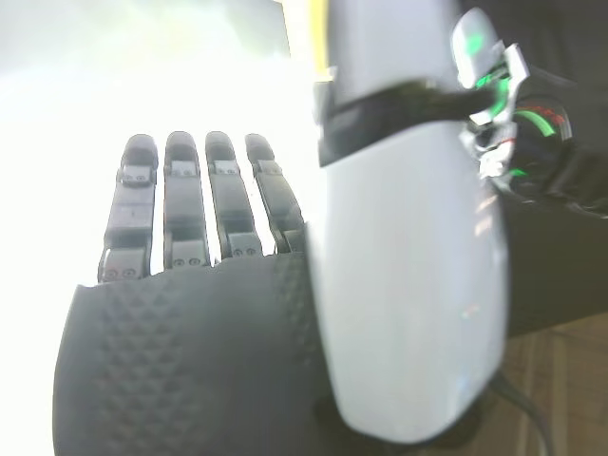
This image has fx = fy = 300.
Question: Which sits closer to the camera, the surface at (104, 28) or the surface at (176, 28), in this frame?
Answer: surface at (104, 28)

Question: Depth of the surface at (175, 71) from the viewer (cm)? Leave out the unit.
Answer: 34.4

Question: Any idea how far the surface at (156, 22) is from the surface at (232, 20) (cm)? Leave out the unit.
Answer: 10.5

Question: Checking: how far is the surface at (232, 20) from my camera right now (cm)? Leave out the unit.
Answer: 38.9

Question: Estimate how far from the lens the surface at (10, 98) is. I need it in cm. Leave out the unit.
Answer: 25.1

